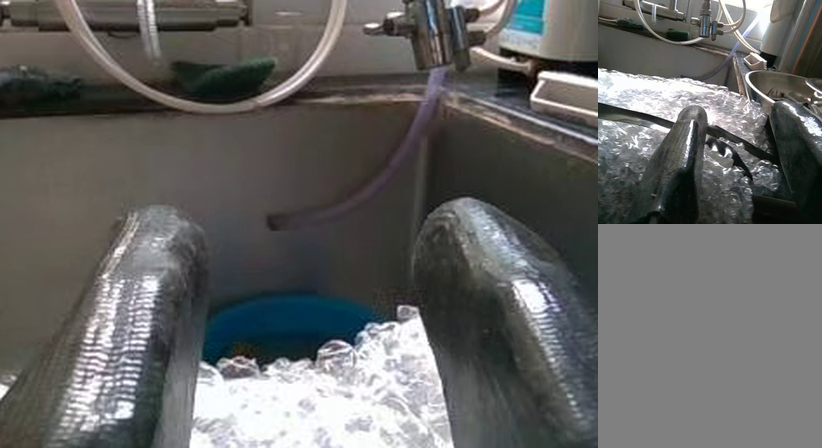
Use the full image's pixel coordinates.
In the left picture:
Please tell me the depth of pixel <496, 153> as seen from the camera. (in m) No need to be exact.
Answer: That's 0.50 m.
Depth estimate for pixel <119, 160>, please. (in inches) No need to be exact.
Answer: The depth is 21 in.
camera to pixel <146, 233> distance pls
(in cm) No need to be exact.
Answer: It's about 9 cm away.
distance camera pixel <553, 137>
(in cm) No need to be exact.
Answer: Around 45 cm.
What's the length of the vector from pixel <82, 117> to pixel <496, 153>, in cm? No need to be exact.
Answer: My estimate is 30 cm.
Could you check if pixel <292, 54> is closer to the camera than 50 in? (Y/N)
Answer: Y
